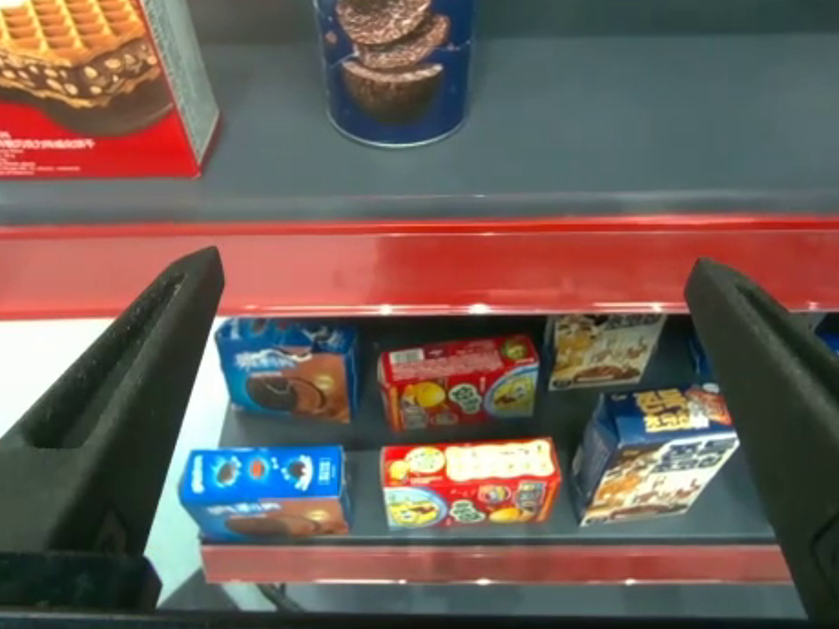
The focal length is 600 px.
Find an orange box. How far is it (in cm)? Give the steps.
Position in the image: (469, 482)
Edge pixels: (384, 488), (561, 479)
Span in pixels = sqrt((561 - 384)**2 + (488 - 479)**2) = 177 px
True span ~ 15.5 cm
Distance = focal length * true span / span in pixels = 600 * 15.5 / 177 = 52.5 cm
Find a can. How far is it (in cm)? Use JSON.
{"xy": [396, 17], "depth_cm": 23.8}
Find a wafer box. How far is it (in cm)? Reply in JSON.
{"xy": [51, 55], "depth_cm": 22.5}
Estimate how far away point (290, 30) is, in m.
0.35
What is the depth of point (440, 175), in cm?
25.8
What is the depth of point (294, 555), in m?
0.57
